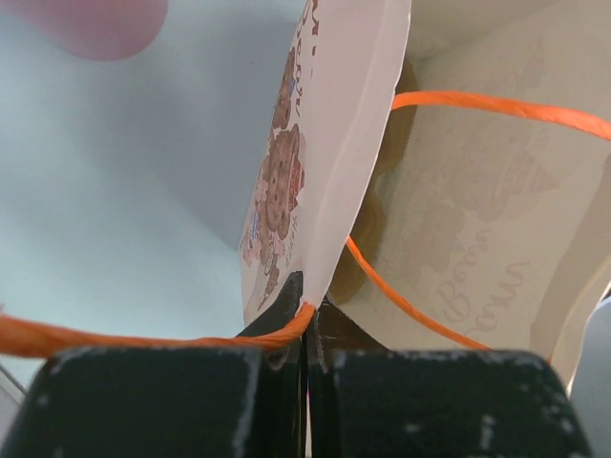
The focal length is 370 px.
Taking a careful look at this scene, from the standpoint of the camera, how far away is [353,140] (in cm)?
11.6

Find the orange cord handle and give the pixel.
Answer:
(477,106)

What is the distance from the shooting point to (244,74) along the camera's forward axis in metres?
0.308

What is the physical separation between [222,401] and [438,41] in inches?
12.41

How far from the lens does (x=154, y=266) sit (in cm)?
32.3

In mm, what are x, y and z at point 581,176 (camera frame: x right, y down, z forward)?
(135, -25, 182)

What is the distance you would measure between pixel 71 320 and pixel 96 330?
2.3cm

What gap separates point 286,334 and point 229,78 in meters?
0.275

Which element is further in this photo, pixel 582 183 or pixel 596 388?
pixel 596 388

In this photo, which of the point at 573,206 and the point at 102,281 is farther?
the point at 102,281

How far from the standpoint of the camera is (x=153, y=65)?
291 mm

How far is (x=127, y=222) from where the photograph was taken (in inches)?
12.24

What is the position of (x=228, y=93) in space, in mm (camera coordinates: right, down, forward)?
(-69, -112, 308)

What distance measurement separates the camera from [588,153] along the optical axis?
0.181 metres

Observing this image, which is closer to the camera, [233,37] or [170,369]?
[170,369]

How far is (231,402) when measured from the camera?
0.031m

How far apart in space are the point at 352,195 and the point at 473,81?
196mm

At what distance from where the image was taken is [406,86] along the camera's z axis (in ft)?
1.041
